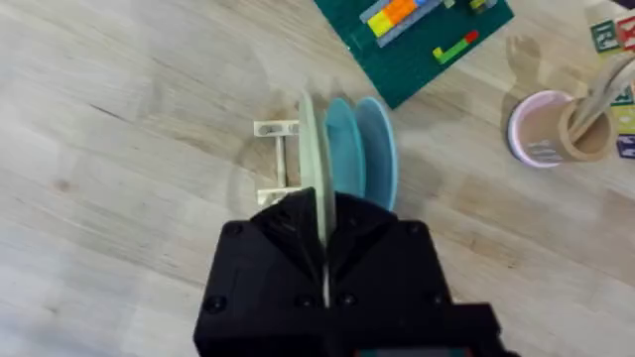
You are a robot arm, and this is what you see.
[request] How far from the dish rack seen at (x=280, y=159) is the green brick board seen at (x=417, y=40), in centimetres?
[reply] ~18.2 cm
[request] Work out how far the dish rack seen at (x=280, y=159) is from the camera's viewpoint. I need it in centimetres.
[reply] ~36.2 cm
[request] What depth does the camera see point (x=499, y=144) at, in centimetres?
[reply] ~39.1 cm
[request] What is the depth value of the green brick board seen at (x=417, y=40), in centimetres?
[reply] ~36.4 cm
